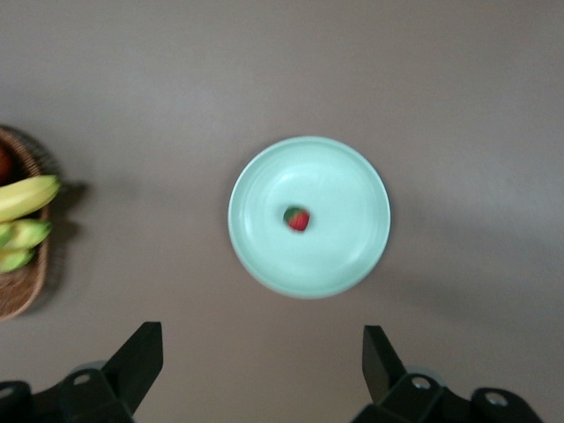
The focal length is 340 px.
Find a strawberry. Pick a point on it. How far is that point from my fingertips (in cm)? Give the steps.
Where the fingertips would meet: at (263, 344), depth ≈ 16.4 cm
Strawberry: at (296, 216), depth ≈ 42.8 cm
Ahead = object depth - fingertip depth = 42.8 - 16.4 = 26.4 cm
Right of the fingertips ≈ 2.5 cm
Down from the fingertips ≈ -6.1 cm
Straight-line distance = √(ahead² + right² + down²) = √(26.4² + 2.5² + (-6.1)²) = 27.2 cm
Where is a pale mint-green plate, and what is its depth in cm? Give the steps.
Pixel: (315, 174)
Edges: (228, 217), (389, 217)
Span in pixels = 389 - 228 = 161 px
Actual span ≈ 20.0 cm
Depth = focal length · actual span / span in pixels = 340 · 20.0 / 161 = 42.2 cm
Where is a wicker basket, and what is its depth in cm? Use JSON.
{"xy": [22, 284], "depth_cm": 48.3}
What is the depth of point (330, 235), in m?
0.440
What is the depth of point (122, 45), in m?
0.431
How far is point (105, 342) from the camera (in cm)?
50.5
